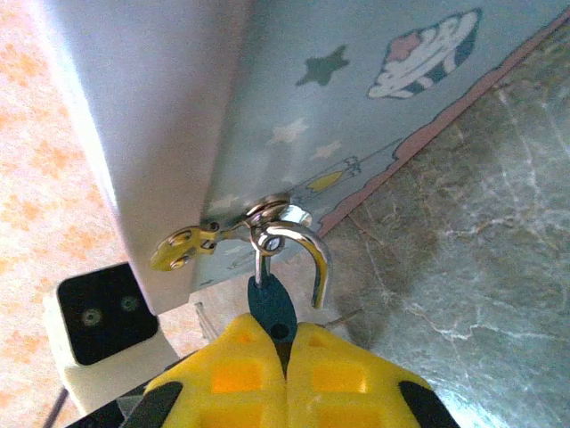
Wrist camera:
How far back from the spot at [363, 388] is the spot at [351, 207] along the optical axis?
Estimated 5.3 cm.
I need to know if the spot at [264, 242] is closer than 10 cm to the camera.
Yes
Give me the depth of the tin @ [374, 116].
Estimated at 6.4 cm.
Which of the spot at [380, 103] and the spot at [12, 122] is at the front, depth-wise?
The spot at [380, 103] is nearer.
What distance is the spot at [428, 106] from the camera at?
I'd estimate 7.0 cm.
